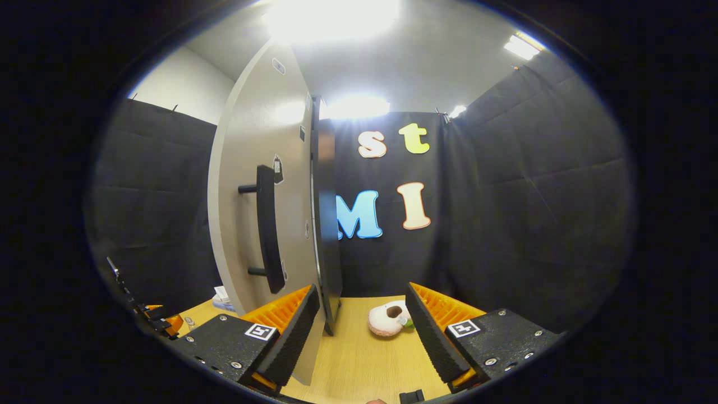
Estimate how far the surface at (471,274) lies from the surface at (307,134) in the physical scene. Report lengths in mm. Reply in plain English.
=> Straight-line distance, the surface at (307,134) to the surface at (471,274): 965 mm.
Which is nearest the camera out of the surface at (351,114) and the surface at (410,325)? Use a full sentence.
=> Of the surface at (351,114) and the surface at (410,325), nearest the camera position is the surface at (410,325).
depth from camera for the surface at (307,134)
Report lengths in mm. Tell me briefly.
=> The surface at (307,134) is at a depth of 413 mm.
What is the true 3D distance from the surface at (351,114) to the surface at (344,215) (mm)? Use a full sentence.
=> The surface at (351,114) and the surface at (344,215) are 836 mm apart.
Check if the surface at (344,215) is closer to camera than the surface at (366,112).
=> yep
